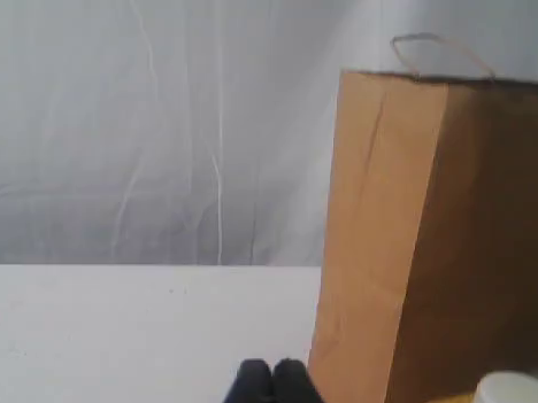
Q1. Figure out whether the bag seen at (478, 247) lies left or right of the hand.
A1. Relative to the gripper, the bag seen at (478, 247) is on the right.

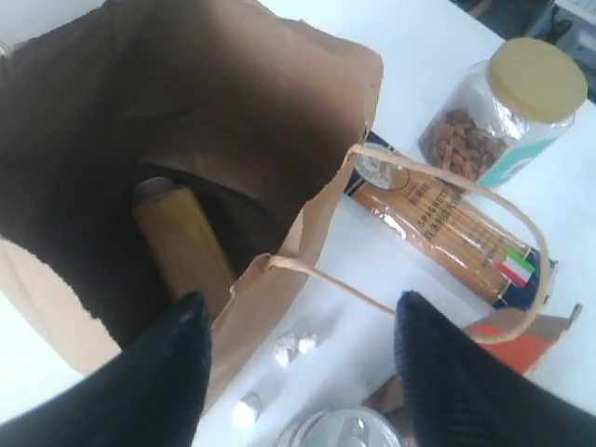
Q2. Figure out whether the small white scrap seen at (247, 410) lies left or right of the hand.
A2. Relative to the gripper, the small white scrap seen at (247, 410) is on the left.

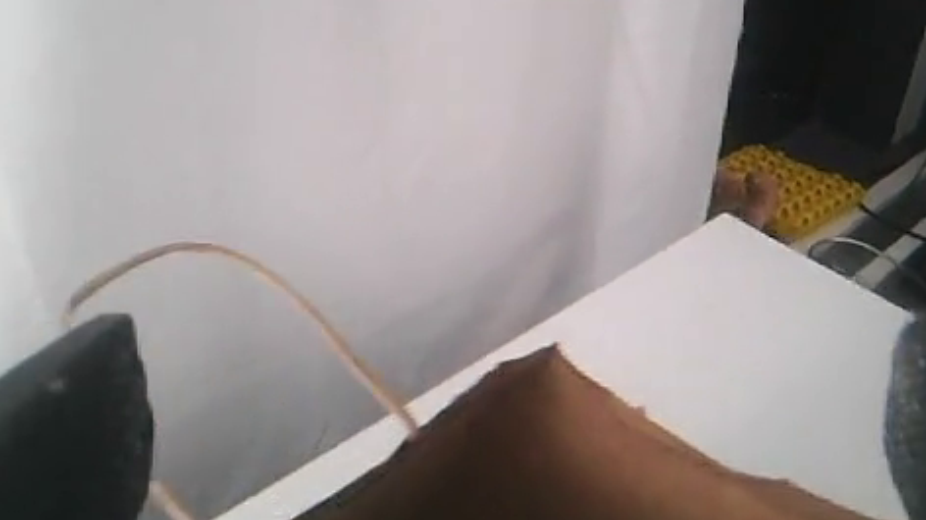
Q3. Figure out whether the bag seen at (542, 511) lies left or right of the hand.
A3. Relative to the gripper, the bag seen at (542, 511) is on the right.

